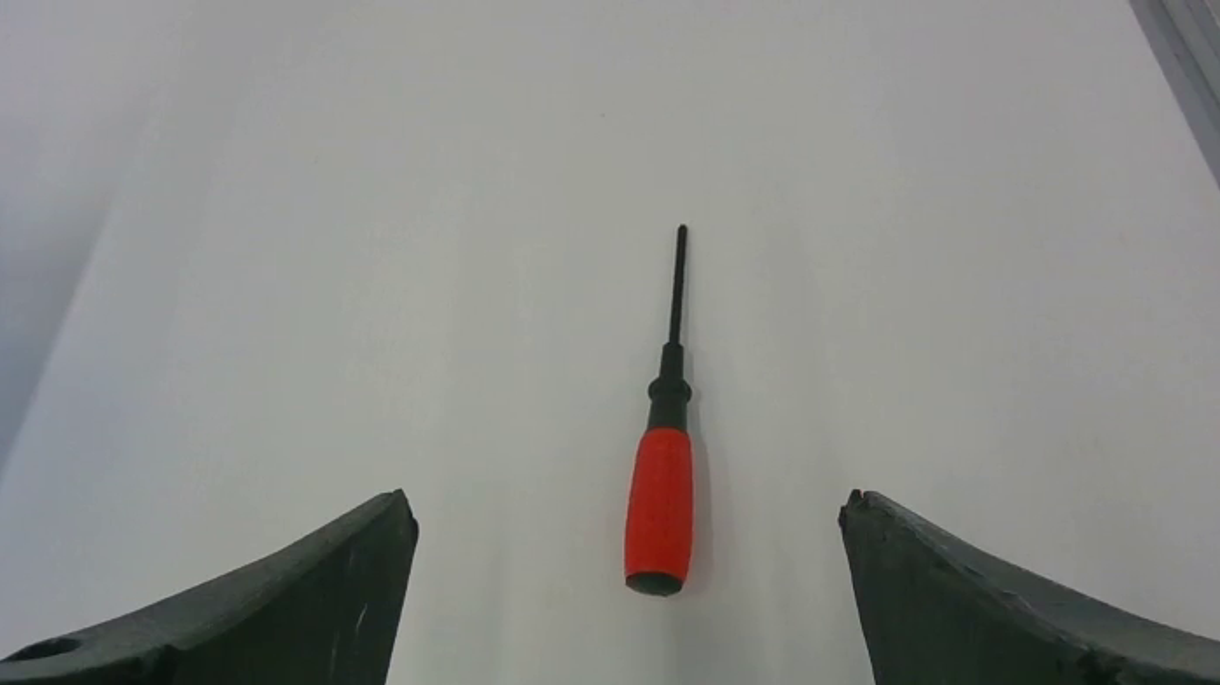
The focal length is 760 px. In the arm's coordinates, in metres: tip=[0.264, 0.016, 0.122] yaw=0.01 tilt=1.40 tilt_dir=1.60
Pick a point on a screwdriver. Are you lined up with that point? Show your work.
Screwdriver: at (658, 528)
Where the gripper would land, going straight down: (668, 645)
Error right in the picture ≈ -0.001 m
Error up in the picture ≈ 0.033 m
Picture right, in the arm's axes = (cos(yaw), sin(yaw)) = (cos(0.01), sin(0.01)) = (1.000, 0.010)
Picture up, in the arm's axes = (-sin(yaw), cos(yaw)) = (-0.010, 1.000)
Move = error right × picture right + error up × picture up = -0.001 × (1.000, 0.010) + 0.033 × (-0.010, 1.000) = (-0.001, 0.033) m
New position = tip + move = (0.264, 0.016) + (-0.001, 0.033) = (0.263, 0.049) m
Distance to move = √((-0.001)² + 0.033²) = 0.033 m
Lined up (within 0.02 m)? 0.033 ≥ 0.02, so no
